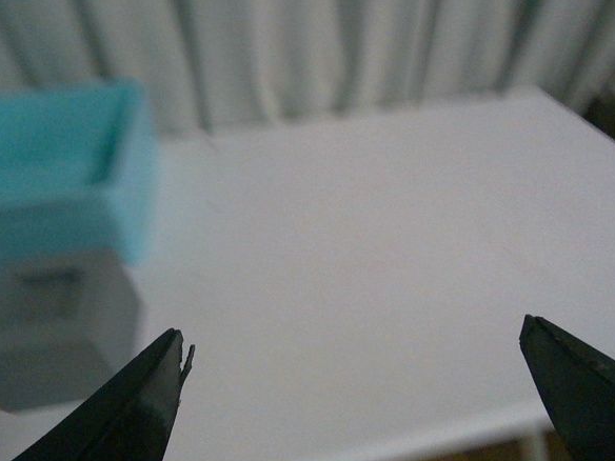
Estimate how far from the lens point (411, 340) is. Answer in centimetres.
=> About 37 cm from the camera.
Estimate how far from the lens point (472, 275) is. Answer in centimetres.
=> Looks like 43 cm.
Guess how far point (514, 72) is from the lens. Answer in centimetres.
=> Roughly 65 cm.
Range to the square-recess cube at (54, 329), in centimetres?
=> I'd estimate 29 cm.
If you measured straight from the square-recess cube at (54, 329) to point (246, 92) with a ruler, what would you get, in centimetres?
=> roughly 40 cm
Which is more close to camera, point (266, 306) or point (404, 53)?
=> Should be point (266, 306).
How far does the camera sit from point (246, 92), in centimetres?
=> 57 cm, roughly.
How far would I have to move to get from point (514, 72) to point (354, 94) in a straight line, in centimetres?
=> Around 25 cm.
